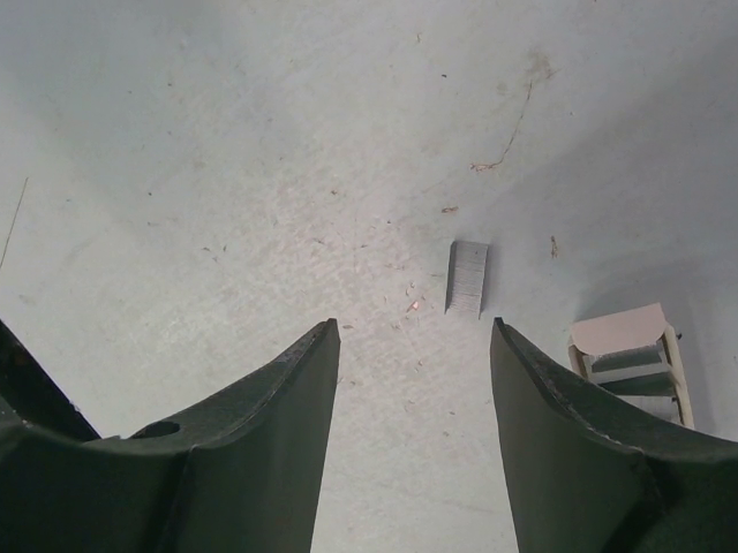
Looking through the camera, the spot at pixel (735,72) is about 0.130 meters away.
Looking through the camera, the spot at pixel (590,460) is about 0.063 meters away.
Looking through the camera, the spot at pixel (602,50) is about 0.139 meters away.
